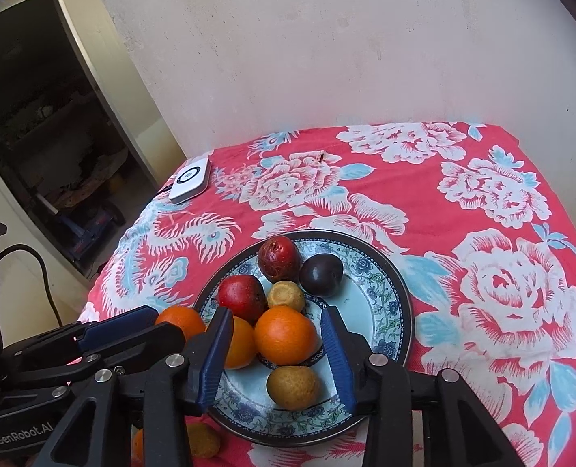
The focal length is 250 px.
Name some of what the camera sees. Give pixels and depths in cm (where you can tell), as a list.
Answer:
- blue-patterned plate (391,295): 13.7 cm
- dark plum (320,276): 14.8 cm
- tan fruit (293,386): 10.3 cm
- orange (286,335): 11.6 cm
- doorway (55,138)

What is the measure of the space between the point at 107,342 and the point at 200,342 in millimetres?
89

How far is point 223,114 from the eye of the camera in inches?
14.36

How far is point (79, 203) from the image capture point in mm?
1913

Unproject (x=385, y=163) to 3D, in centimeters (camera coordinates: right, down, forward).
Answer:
(10.7, -7.7, 25.1)

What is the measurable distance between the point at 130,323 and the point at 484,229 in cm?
26.7

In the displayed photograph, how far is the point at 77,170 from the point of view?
7.534 feet

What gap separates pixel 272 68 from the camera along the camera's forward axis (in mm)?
296

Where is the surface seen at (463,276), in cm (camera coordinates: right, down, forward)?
(11.9, 2.7, 13.7)

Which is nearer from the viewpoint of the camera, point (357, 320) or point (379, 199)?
point (357, 320)

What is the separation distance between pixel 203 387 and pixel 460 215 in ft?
0.70

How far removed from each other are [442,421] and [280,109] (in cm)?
38.6

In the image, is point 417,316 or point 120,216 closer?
point 417,316

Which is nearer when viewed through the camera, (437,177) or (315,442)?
(315,442)

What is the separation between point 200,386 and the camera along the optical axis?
6.4 cm

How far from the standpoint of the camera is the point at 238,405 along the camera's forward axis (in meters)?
0.12

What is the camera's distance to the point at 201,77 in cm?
31.9

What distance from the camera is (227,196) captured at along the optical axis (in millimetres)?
291
